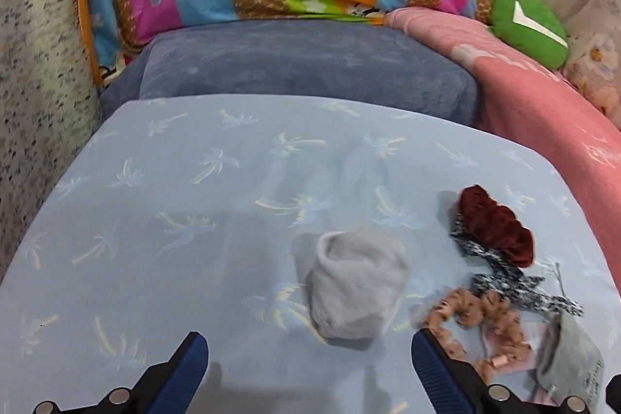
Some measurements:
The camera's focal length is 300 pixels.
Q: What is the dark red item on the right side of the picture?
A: It looks like a dark red fabric hair scrunchie.
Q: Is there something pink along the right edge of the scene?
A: Yes, a pink fabric cover.
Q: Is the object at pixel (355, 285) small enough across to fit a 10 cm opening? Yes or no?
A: Yes
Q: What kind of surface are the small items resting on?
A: They are on a light blue surface with a palm tree pattern.
